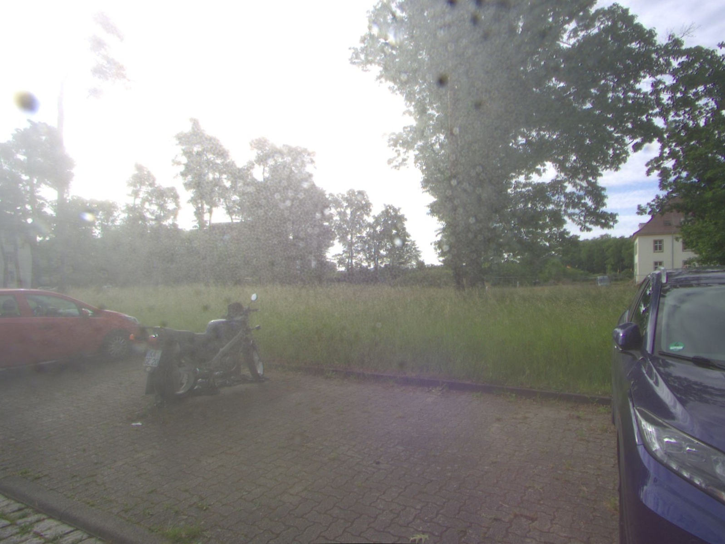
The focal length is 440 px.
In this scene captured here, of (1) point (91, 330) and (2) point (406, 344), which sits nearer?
(2) point (406, 344)

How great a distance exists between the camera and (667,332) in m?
2.66

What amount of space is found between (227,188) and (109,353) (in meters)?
52.2

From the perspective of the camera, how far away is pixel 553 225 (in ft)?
99.5

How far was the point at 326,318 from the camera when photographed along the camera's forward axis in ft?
26.5

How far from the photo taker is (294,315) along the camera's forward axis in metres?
8.63

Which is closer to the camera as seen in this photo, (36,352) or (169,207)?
(36,352)

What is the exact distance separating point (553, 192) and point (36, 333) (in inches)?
1014

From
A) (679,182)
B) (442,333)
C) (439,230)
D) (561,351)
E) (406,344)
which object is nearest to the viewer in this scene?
(561,351)

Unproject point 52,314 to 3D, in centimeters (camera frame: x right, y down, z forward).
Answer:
(-546, 73, 784)

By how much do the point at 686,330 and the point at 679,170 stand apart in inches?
1879

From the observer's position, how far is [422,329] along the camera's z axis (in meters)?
7.61

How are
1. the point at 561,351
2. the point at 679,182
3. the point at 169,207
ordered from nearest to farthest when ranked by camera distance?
the point at 561,351
the point at 679,182
the point at 169,207

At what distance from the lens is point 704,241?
37.6 meters

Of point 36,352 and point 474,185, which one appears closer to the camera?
point 36,352

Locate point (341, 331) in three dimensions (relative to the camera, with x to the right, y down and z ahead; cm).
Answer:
(-35, 99, 761)

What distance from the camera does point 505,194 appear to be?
25.0 meters

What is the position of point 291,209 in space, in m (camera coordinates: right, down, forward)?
(-9.92, -8.28, 62.06)

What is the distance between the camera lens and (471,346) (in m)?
6.88

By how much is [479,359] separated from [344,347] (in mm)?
2276

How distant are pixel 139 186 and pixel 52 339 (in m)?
78.5

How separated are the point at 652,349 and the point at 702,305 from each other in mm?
1086

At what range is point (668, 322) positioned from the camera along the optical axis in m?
2.72
